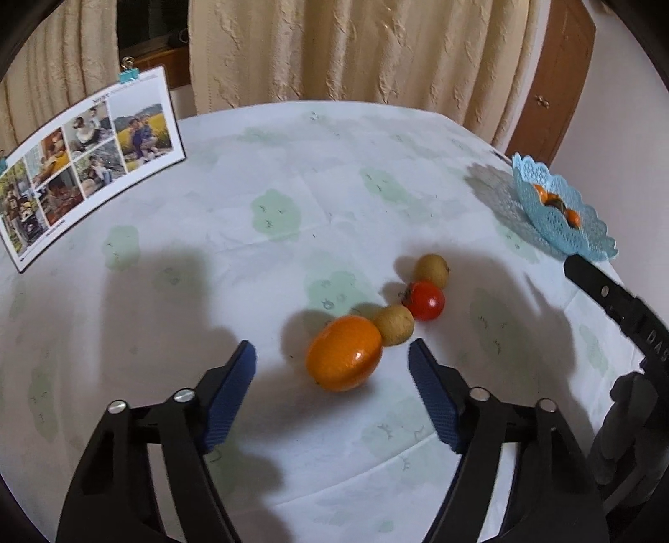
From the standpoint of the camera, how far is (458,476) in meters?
0.040

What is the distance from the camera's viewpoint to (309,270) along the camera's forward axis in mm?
189

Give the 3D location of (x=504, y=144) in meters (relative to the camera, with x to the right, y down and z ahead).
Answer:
(1.052, -0.804, 1.148)

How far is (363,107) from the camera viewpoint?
42.8cm

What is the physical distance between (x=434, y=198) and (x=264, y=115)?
0.999ft

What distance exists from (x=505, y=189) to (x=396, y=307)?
13.22 inches

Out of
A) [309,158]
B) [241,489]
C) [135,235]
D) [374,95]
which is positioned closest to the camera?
[241,489]

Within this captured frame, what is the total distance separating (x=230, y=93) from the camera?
19.52 inches

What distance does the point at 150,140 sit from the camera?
0.774 feet

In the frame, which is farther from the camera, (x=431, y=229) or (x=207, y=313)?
(x=431, y=229)

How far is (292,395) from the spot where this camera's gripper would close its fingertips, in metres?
0.040

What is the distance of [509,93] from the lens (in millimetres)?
658

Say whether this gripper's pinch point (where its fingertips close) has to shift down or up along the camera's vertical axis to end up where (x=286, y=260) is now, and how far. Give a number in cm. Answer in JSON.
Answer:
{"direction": "up", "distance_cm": 4.7}

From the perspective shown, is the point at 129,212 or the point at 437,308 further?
the point at 129,212

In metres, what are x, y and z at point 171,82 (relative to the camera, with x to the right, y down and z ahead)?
(-0.416, -0.505, 0.427)

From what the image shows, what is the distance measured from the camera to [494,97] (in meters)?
0.670

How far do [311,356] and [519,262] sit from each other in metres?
0.237

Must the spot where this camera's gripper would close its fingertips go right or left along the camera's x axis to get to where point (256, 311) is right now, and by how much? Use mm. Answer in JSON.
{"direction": "left", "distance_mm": 49}

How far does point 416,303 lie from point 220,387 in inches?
5.04

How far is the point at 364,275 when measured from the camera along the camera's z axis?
7.52 inches

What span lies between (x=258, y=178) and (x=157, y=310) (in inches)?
6.86

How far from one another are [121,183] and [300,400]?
328mm

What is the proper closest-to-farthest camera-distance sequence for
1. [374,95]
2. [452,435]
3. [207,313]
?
1. [452,435]
2. [207,313]
3. [374,95]

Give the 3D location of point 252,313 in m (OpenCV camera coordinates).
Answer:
(-0.052, 0.024, 0.163)

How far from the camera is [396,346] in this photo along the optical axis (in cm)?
15.8

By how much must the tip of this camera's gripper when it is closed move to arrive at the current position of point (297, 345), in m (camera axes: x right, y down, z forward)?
(-0.021, 0.007, 0.023)

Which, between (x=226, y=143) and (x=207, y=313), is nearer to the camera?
(x=207, y=313)
